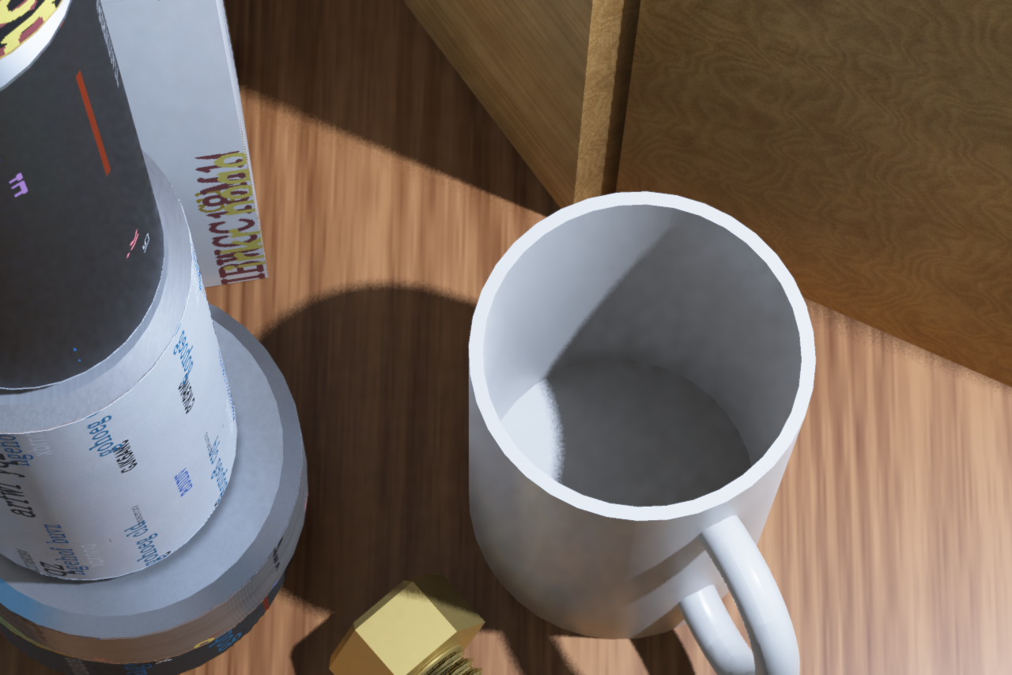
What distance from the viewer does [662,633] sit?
725mm

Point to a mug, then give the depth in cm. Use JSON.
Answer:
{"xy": [640, 412], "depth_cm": 73.9}

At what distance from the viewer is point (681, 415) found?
0.739m

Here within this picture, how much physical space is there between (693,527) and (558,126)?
12.8 cm

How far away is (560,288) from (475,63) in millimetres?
92

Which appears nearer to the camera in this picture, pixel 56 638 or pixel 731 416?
pixel 56 638

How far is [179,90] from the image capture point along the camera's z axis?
0.634 metres

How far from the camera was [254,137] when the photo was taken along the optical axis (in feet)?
2.513

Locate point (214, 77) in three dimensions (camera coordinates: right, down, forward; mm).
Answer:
(-63, -56, 631)

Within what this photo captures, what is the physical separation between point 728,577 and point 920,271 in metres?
0.113

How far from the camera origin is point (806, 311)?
2.077ft

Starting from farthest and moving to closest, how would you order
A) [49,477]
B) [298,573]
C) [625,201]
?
[298,573] > [625,201] > [49,477]

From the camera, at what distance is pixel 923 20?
589mm

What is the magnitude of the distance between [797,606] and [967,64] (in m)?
0.180

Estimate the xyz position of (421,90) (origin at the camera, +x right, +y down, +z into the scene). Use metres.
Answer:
(-0.022, -0.065, 0.771)

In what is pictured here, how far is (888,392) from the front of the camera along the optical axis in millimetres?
746

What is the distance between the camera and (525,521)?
0.654m

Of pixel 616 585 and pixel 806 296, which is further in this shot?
pixel 806 296
